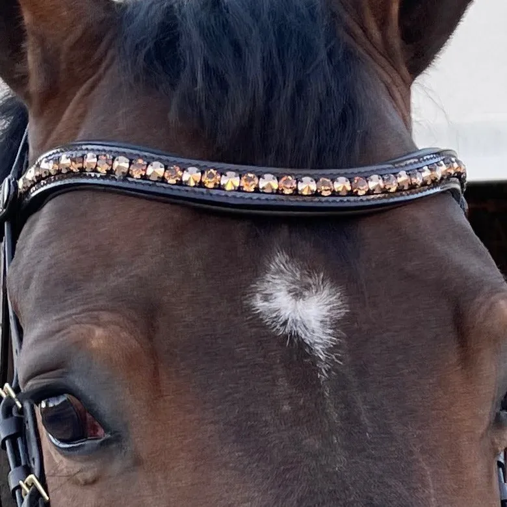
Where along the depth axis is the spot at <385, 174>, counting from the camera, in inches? 25.9 in
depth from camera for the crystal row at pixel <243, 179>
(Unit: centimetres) 63.0 cm
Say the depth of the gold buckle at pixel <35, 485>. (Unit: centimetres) 67.8 cm
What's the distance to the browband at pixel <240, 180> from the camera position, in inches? 24.8 in
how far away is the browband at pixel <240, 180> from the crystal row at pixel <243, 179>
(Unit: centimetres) 0.2 cm
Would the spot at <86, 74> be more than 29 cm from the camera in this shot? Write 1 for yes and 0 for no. 1
